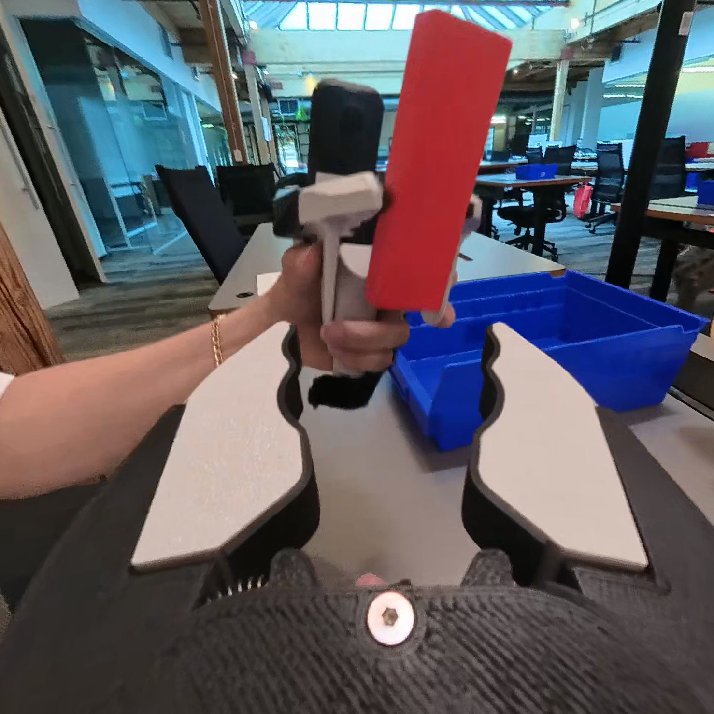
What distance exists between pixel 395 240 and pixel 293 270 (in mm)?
82

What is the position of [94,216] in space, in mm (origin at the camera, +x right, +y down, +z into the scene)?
(-2928, -1606, 4674)

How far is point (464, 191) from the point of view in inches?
5.05

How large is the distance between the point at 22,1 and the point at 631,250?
5.510m

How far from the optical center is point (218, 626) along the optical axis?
0.052 m

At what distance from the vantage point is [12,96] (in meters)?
3.535

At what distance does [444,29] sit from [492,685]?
0.478ft

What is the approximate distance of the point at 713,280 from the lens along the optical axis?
2165 millimetres

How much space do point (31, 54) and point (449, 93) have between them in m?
5.706

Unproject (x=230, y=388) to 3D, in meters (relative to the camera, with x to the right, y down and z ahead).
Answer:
(-0.030, 0.007, 0.099)

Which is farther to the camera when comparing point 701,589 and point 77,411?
point 77,411

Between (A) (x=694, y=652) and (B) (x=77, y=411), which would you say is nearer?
(A) (x=694, y=652)

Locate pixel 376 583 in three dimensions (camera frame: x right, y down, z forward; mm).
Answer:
(15, 153, 269)

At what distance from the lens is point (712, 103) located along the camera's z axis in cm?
438.2

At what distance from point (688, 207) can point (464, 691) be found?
2.376 metres

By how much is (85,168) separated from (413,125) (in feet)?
18.238

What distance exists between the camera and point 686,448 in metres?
0.345

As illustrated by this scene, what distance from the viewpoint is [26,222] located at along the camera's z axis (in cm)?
331.8

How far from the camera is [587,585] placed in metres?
0.055

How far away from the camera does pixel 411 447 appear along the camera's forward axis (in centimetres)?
38.8
